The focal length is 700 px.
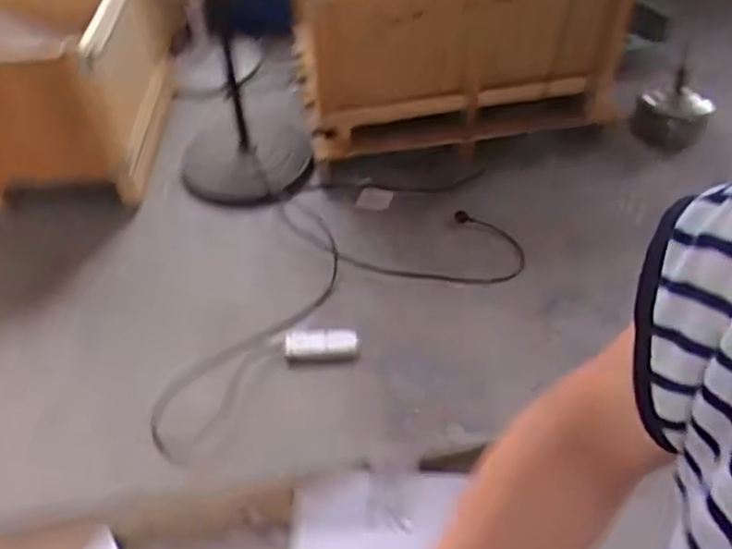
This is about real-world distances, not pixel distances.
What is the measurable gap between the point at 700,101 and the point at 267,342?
5.797 feet

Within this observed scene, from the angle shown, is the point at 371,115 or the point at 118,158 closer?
the point at 118,158

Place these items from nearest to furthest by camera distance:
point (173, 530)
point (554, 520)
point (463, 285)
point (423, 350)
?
point (554, 520)
point (173, 530)
point (423, 350)
point (463, 285)

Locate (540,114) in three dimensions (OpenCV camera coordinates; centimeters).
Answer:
(65.6, -60.4, 262.5)

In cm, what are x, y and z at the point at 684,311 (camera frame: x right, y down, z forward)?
(14.0, 1.6, 30.7)

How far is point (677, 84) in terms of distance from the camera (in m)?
2.503

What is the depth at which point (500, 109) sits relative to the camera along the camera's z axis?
263.5cm

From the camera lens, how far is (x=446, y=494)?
2.005 ft

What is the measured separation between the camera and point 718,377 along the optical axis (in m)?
0.281

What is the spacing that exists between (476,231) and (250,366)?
1002 millimetres

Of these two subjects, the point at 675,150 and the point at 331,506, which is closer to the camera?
the point at 331,506

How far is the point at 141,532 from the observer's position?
594 mm

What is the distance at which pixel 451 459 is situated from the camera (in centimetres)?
62.5

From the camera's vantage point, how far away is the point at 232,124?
2355 mm

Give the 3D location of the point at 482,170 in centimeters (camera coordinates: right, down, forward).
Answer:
(41.2, -36.6, 245.3)

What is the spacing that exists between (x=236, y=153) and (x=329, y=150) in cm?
31.3

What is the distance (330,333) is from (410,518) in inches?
49.62

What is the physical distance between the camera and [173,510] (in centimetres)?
59.6

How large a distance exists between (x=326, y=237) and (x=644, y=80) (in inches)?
52.79

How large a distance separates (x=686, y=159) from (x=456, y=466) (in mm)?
2264

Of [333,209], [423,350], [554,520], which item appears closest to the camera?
[554,520]

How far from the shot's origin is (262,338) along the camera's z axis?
6.310 ft
